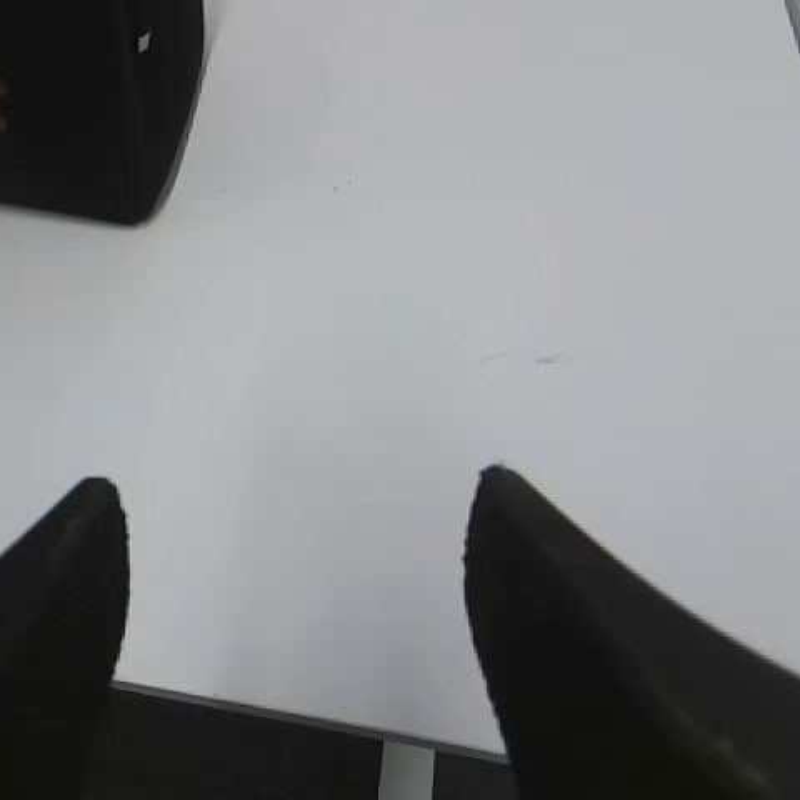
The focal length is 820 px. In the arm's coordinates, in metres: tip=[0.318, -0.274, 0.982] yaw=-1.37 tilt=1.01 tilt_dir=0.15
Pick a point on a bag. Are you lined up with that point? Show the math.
Bag: at (75, 117)
Where the gripper would land, going straight down: (249, 765)
Error right in the image ≈ -0.093 m
Error up in the image ≈ 0.276 m
Image right, in the arm's axes = (cos(yaw), sin(yaw)) = (cos(-1.37), sin(-1.37)) = (0.199, -0.980)
Image up, in the arm's axes = (-sin(yaw), cos(yaw)) = (0.980, 0.199)
Move = error right * image right + error up * image up = -0.093 * (0.199, -0.980) + 0.276 * (0.980, 0.199) = (0.252, 0.146) m
Goal = tip + move = (0.318, -0.274) + (0.252, 0.146) = (0.570, -0.128) m
Distance to move = sqrt(0.252^2 + 0.146^2) = 0.291 m
Lined up (within 0.02 m)? 0.291 >= 0.02, so no
